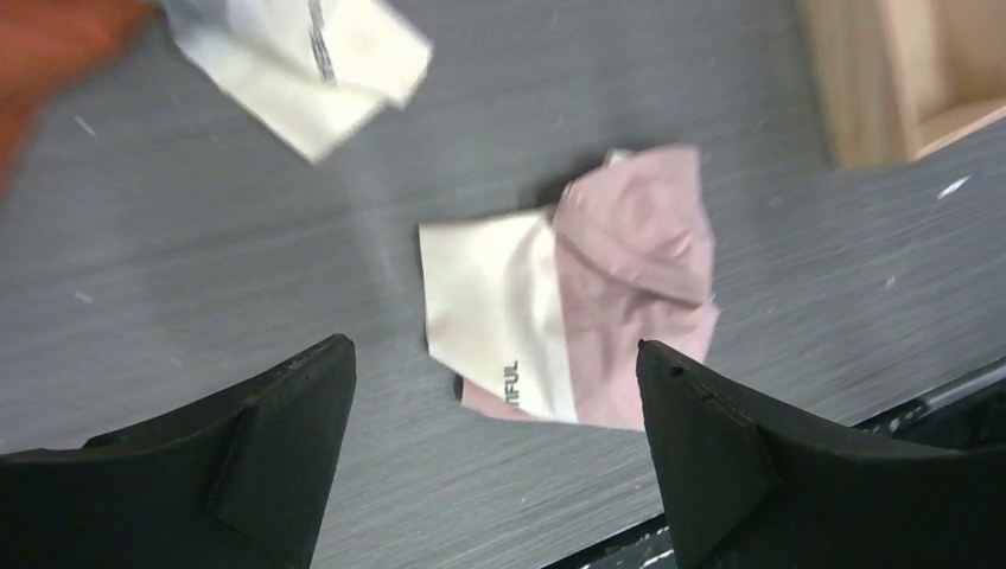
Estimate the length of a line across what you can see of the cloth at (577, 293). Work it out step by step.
True size ≈ 14.8 cm
Opposite edges: (426, 306), (711, 283)
Size in pixels = sqrt((711 - 426)^2 + (306 - 283)^2) = 286 px
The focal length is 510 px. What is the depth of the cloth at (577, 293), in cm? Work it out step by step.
Distance from the camera = focal length * true size / size in pixels = 510 * 14.8 / 286 = 26.4 cm
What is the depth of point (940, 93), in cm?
36.1
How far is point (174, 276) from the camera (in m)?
0.23
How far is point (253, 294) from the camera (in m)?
0.24
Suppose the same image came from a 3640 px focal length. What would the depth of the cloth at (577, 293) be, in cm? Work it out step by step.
Distance from the camera = focal length * true size / size in pixels = 3640 * 14.8 / 286 = 188.4 cm
